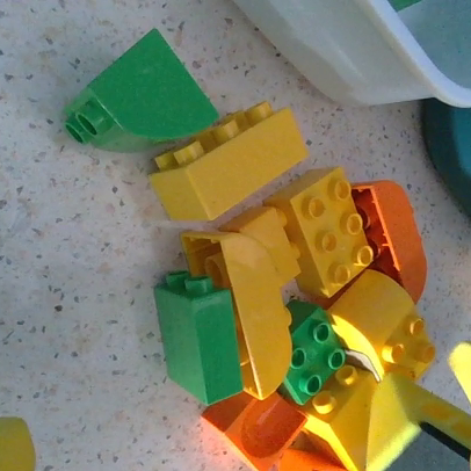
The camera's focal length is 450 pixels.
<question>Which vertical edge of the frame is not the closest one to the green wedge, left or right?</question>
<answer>right</answer>
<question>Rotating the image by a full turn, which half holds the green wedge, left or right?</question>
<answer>left</answer>
